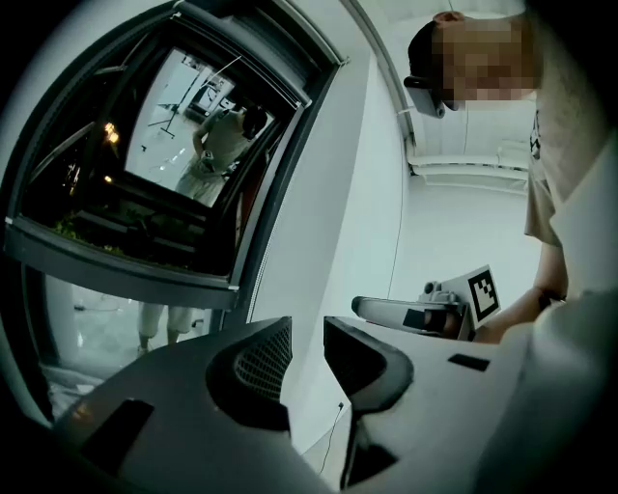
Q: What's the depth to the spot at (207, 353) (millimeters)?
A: Around 53 mm
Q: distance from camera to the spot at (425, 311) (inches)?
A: Around 5.1 in
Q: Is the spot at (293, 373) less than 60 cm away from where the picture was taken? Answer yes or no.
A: Yes
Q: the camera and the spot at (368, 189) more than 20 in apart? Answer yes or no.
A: No
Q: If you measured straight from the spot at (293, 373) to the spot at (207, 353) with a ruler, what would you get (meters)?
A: Around 0.328 m
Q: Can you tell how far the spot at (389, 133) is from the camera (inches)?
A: Around 24.9 in
